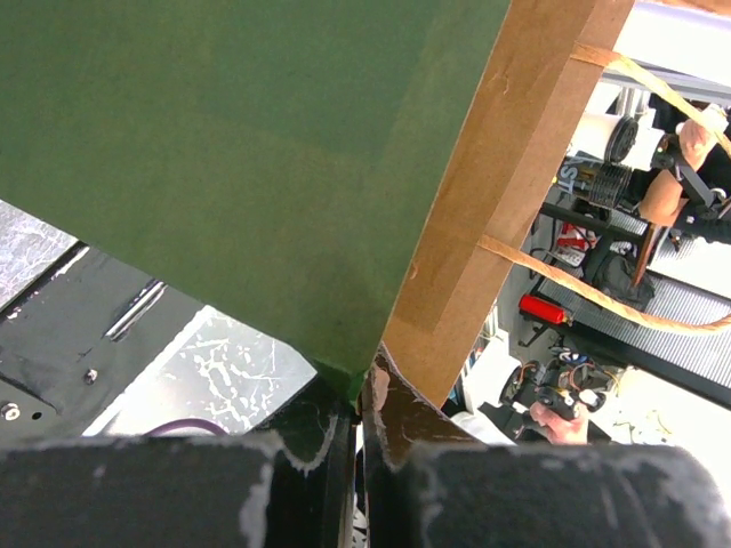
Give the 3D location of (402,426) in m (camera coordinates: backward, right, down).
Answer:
(-0.077, 0.006, 0.024)

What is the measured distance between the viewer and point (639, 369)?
12.234 ft

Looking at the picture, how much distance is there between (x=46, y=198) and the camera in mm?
116

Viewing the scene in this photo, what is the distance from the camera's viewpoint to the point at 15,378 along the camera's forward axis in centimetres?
32.4

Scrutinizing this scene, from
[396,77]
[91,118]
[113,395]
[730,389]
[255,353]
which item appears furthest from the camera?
[730,389]

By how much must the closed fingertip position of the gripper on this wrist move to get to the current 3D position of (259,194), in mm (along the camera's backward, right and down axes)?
(48, -19, -35)

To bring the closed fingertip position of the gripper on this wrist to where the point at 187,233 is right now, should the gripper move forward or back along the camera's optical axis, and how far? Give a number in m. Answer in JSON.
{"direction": "back", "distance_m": 0.043}

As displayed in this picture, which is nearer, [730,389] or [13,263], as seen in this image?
[13,263]

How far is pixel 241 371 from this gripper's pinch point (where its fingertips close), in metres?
0.377

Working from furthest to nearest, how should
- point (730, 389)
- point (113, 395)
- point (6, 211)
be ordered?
point (730, 389), point (113, 395), point (6, 211)

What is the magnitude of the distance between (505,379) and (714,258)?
3.124 metres

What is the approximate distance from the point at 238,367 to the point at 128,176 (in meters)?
0.403

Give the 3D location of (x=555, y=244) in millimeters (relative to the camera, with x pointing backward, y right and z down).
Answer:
(-4317, 1661, -254)

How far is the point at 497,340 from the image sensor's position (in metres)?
1.066

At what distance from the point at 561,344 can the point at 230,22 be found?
457.4 centimetres

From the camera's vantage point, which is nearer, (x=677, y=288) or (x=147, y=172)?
(x=147, y=172)

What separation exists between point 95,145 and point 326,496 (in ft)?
0.331

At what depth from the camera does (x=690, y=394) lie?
3437mm

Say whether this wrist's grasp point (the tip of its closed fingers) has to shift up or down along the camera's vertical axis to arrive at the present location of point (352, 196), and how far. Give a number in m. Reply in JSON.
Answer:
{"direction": "up", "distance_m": 0.034}

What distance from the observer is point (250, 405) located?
1.737ft

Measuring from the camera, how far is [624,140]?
90.1 cm

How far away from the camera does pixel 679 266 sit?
3.510 meters

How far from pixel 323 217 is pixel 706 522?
7.9 centimetres

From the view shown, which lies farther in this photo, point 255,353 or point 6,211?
point 255,353

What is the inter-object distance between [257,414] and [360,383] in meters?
0.482

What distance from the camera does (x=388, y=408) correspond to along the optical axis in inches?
3.39

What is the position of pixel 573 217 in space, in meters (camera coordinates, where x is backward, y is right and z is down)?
(-3.611, 1.525, -0.413)
